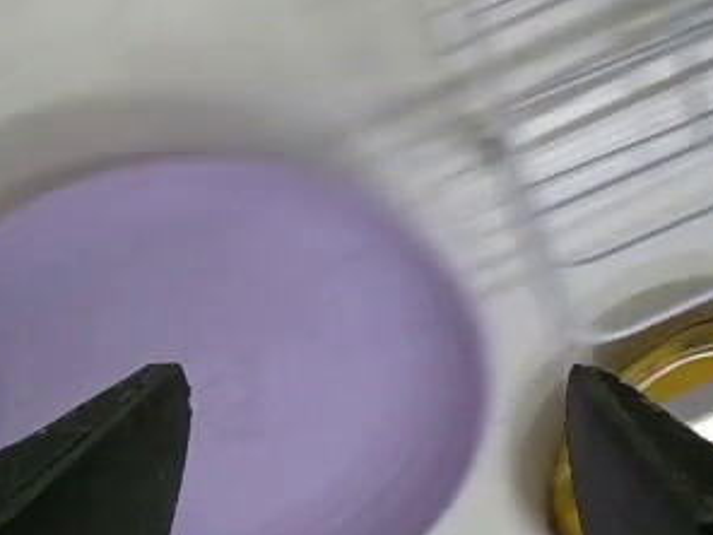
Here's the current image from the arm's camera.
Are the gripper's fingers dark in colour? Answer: Yes, they are black.
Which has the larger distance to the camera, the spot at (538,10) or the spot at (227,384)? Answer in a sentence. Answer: Checking the spot at (538,10) against the spot at (227,384), the farther from the camera turns out to be the spot at (227,384).
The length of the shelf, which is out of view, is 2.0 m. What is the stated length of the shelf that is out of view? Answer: The stated length of the shelf is 2.0 m.
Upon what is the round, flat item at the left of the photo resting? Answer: It is resting on a white surface.
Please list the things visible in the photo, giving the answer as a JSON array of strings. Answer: ["purple plate", "wire rack", "round amber-coloured object", "two black gripper fingers", "white surface"]
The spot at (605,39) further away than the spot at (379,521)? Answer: no
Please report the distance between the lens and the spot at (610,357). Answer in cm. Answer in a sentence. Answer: The spot at (610,357) lies at roughly 36.5 cm from the camera.
